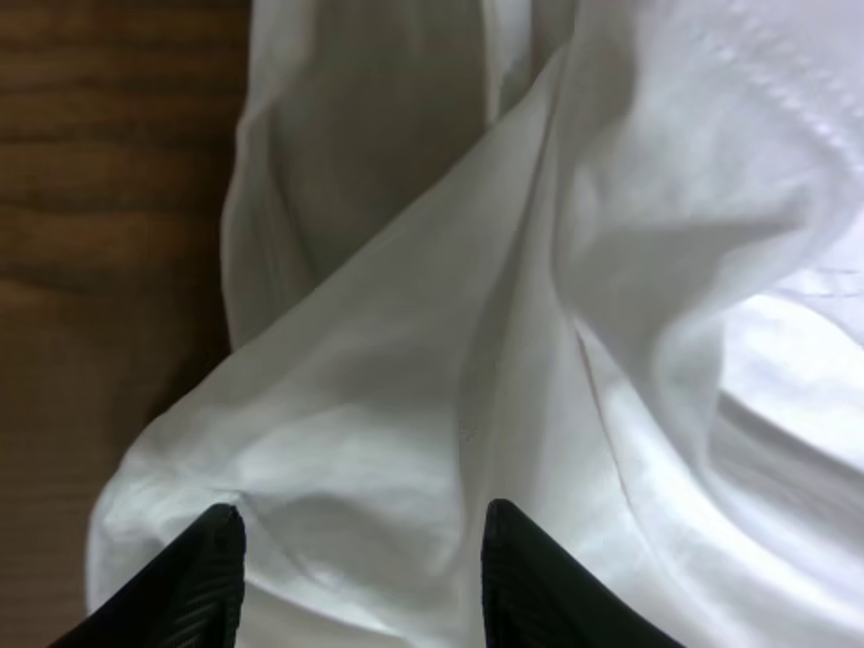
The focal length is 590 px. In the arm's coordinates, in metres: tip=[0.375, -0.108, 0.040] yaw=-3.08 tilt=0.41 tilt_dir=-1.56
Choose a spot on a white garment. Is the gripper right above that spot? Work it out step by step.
White garment: pixel (573, 218)
Spot straight below the gripper: (340, 472)
Error right in the image ≈ 0.050 m
Error up in the image ≈ 0.055 m
Image right, in the arm's axes = (cos(yaw), sin(yaw)) = (cos(-3.08), sin(-3.08)) = (-0.998, -0.062)
Image up, in the arm's axes = (-sin(yaw), cos(yaw)) = (0.062, -0.998)
Move = error right × image right + error up × image up = 0.050 × (-0.998, -0.062) + 0.055 × (0.062, -0.998) = (-0.046, -0.058) m
Goal = tip + move = (0.375, -0.108) + (-0.046, -0.058) = (0.329, -0.166) m
Length of the move = √((-0.046)² + (-0.058)²) = 0.074 m
Lined up (within 0.02 m)? 0.074 ≥ 0.02, so no
